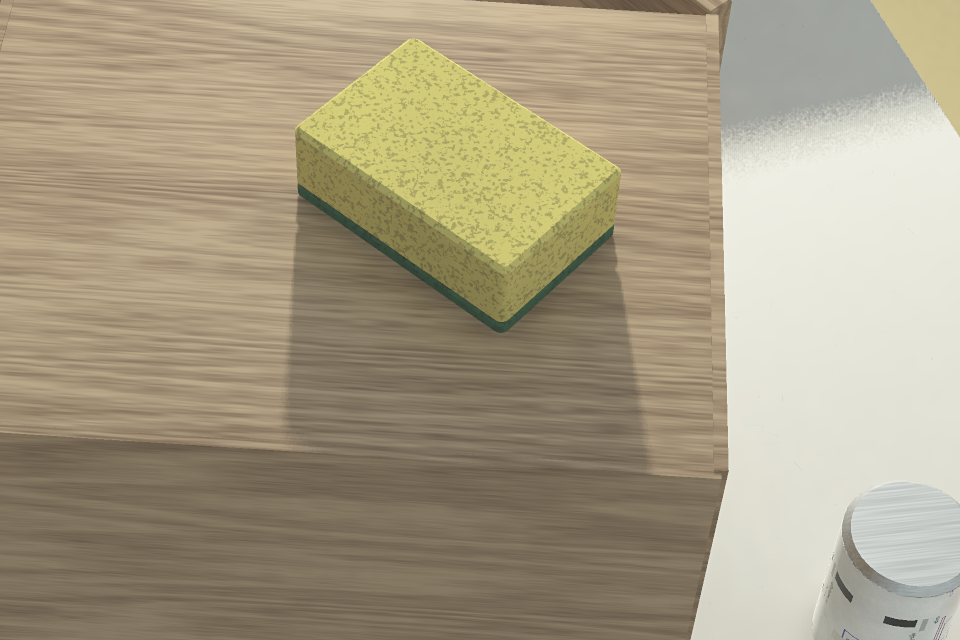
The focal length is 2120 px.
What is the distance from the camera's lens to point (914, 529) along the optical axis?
1138 mm

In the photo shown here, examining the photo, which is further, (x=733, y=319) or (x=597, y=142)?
(x=733, y=319)

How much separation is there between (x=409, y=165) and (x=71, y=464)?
0.570 feet

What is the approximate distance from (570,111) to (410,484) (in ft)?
0.634

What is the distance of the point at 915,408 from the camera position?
1.325 metres

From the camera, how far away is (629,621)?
876mm

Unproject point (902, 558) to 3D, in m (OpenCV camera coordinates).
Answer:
(0.224, 0.127, 1.127)

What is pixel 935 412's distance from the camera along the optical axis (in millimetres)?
1324

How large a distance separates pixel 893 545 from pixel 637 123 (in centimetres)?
34.3

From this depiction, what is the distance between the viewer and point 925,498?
115.1 cm

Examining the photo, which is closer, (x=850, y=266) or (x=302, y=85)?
(x=302, y=85)

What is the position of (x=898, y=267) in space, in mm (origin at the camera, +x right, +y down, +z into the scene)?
(275, -35, 1396)

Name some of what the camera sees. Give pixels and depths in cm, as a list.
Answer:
- sponge (457,183): 82.5 cm

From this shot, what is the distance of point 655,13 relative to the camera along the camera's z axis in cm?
94.5

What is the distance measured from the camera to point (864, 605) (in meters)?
1.141

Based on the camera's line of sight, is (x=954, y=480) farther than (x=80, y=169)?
Yes

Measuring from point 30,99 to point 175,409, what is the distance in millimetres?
177

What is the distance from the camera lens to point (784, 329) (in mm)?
1361
